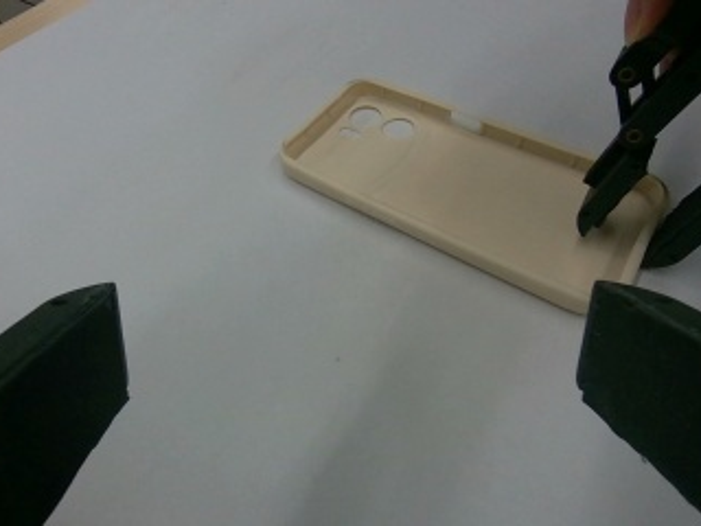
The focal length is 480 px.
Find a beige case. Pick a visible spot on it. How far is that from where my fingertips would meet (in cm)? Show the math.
Where the fingertips would meet: at (355, 290), depth ≈ 11.2 cm
Beige case: at (476, 187), depth ≈ 22.9 cm
Ahead = object depth - fingertip depth = 22.9 - 11.2 = 11.7 cm
Right of the fingertips ≈ 7.0 cm
Down from the fingertips ≈ -4.3 cm
Straight-line distance = sqrt(ahead^2 + right^2 + down^2) = sqrt(11.7^2 + 7.0^2 + (-4.3)^2) = 14.3 cm
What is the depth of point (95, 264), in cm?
22.4
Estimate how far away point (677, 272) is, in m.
0.193
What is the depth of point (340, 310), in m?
0.196
